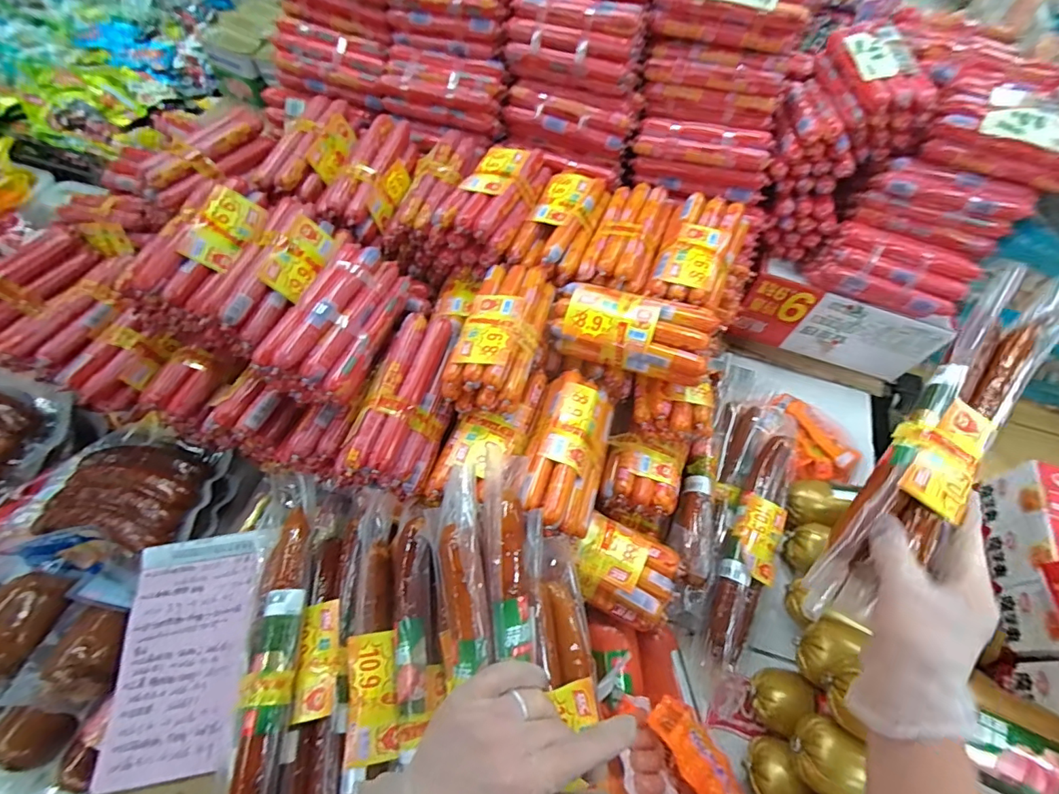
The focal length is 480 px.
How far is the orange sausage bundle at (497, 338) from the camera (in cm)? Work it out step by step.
Edge pixels: (524, 264), (469, 411)
Physical size ≈ 15.5 cm
Apparent size = √((524 − 469)² + (411 − 264)²) = 157 px
Distance from the camera = focal length × physical size ÷ apparent size = 480 × 15.5 ÷ 157 = 47.4 cm
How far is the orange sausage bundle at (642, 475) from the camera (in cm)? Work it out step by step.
Edge pixels: (650, 440), (636, 512)
Physical size ≈ 7.7 cm
Apparent size = √((650 − 636)² + (512 − 440)²) = 73 px
Distance from the camera = focal length × physical size ÷ apparent size = 480 × 7.7 ÷ 73 = 50.6 cm
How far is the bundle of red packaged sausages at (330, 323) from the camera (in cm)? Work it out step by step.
Edge pixels: (379, 251), (276, 388)
Physical size ≈ 16.6 cm
Apparent size = √((379 − 276)² + (388 − 251)²) = 171 px
Distance from the camera = focal length × physical size ÷ apparent size = 480 × 16.6 ÷ 171 = 46.6 cm
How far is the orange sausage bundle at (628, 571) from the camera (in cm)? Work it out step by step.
Edge pixels: (577, 550), (672, 598)
Physical size ≈ 10.0 cm
Apparent size = √((672 − 577)² + (598 − 550)²) = 106 px
Distance from the camera = focal length × physical size ÷ apparent size = 480 × 10.0 ÷ 106 = 45.3 cm
